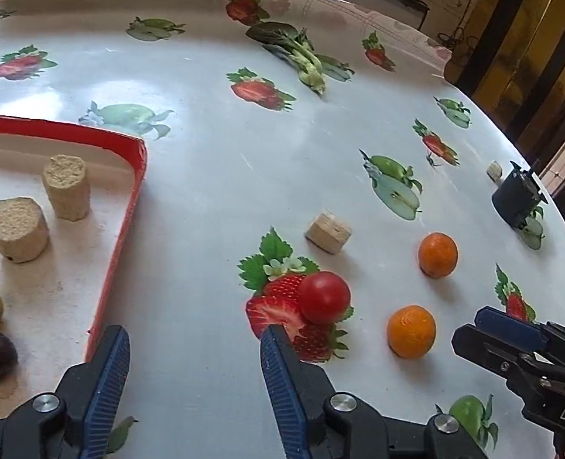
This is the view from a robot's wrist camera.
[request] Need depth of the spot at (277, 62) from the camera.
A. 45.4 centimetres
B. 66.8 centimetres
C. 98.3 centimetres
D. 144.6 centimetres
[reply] A
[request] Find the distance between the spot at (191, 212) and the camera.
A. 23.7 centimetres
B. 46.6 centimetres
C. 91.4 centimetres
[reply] A
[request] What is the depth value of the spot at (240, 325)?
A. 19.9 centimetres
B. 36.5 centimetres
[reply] A
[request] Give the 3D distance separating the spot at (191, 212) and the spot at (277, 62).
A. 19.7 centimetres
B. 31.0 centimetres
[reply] B
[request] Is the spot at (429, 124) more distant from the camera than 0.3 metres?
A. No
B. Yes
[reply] B
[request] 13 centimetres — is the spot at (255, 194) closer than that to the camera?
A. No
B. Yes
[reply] A
